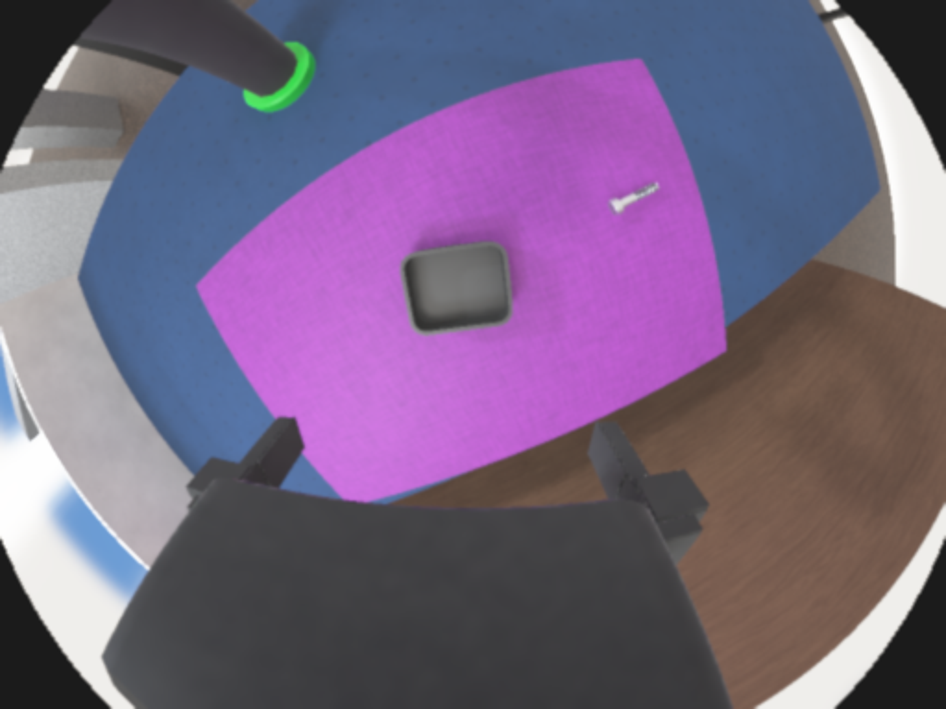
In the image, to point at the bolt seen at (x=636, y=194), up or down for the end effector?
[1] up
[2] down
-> [1]
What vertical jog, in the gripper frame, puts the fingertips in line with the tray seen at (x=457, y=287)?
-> 0.5 cm up.
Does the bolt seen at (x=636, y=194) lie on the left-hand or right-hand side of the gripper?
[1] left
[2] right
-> [2]
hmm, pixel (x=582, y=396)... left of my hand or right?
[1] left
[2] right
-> [2]
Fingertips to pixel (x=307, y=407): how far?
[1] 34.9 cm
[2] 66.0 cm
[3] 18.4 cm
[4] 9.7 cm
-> [1]
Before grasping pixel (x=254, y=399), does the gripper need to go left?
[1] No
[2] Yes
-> [2]
